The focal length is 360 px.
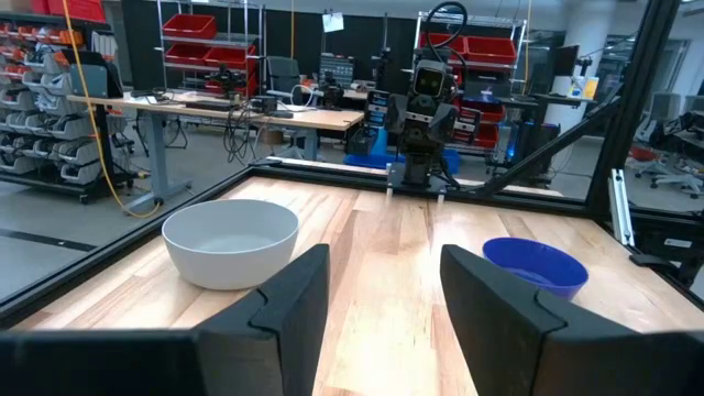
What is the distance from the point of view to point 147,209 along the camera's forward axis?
120.11 inches

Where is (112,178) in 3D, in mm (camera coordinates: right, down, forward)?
(-2219, -224, 3239)

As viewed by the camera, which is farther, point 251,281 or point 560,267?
point 560,267

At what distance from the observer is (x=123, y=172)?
3.322m

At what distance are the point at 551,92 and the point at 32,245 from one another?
5121mm

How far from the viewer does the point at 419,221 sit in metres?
0.681

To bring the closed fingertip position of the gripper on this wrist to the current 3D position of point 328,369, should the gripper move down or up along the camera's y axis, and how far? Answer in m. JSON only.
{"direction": "down", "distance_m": 0.133}

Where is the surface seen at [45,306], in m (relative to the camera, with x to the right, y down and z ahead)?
(-0.326, 0.109, 0.372)

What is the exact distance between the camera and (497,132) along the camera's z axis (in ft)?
15.096

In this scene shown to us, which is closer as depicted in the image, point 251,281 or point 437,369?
point 437,369

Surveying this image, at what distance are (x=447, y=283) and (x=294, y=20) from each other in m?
4.364

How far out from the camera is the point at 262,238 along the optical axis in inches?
21.30

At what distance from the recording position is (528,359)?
63mm

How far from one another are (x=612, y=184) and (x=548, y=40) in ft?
14.139

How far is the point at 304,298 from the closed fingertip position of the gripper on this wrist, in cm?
4.1

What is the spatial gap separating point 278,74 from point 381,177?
11.274 ft

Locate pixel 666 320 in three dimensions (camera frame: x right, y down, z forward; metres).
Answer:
(0.390, 0.147, 0.442)

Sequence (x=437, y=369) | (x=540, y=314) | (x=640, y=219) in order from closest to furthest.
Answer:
(x=540, y=314)
(x=437, y=369)
(x=640, y=219)

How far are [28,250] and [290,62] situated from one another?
283.8 centimetres

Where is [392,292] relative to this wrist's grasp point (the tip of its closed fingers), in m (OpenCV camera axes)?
(0.037, 0.094, 0.343)

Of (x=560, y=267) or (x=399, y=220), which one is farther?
(x=399, y=220)

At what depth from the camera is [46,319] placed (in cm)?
35.5

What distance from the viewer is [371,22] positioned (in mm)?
3803

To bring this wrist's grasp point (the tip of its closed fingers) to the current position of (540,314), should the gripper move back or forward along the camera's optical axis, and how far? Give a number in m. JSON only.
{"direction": "back", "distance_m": 0.045}

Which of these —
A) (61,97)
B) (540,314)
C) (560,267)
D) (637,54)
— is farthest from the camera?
(61,97)

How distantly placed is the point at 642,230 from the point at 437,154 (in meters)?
0.478

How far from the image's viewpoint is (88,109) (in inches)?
117.39
